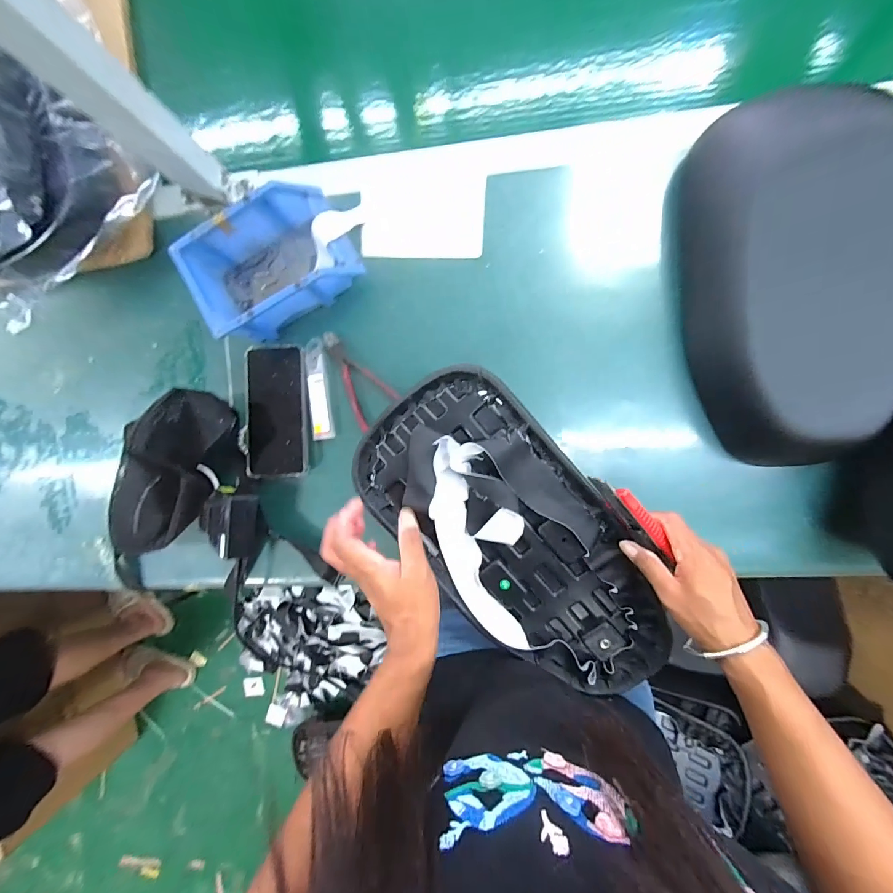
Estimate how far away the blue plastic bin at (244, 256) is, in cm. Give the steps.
Edge pixels: (206, 326), (349, 237)
Actual size ≈ 19.8 cm
Size in pixels = √((349 − 206)² + (326 − 237)²) = 168 px
Focal length ≈ 380 px
Depth = focal length × actual size / size in pixels = 380 × 19.8 / 168 = 44.8 cm
